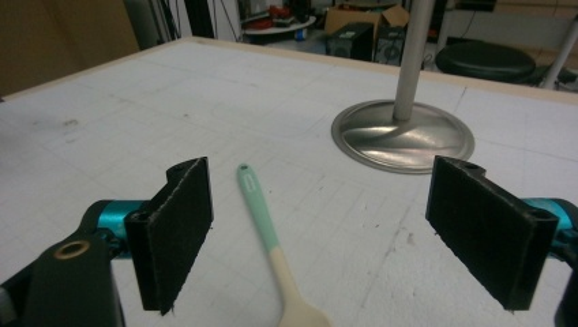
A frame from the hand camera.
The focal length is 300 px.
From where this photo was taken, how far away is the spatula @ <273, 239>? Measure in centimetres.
The depth is 22.0 centimetres.
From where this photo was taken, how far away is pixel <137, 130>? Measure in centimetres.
The depth is 36.5 centimetres.
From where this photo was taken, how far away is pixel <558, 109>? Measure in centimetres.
The depth is 34.1 centimetres.
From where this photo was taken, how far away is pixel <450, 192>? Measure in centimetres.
The depth is 9.0 centimetres.
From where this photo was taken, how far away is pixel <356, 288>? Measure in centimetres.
The depth is 18.6 centimetres.
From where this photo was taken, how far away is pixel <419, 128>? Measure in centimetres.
The depth is 30.9 centimetres.
